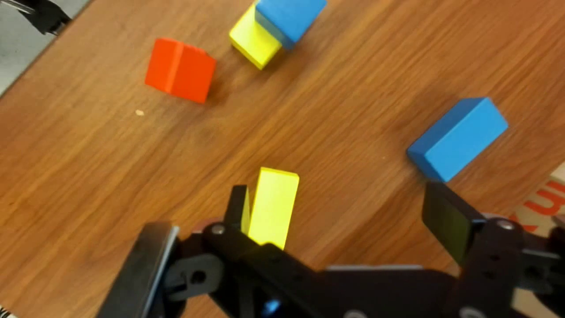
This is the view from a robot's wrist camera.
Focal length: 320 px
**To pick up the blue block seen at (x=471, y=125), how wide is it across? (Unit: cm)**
3.7cm

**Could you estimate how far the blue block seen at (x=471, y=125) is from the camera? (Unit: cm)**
22.6cm

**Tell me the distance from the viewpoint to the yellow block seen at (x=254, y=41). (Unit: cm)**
20.3cm

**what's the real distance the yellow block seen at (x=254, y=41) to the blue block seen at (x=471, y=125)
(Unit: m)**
0.159m

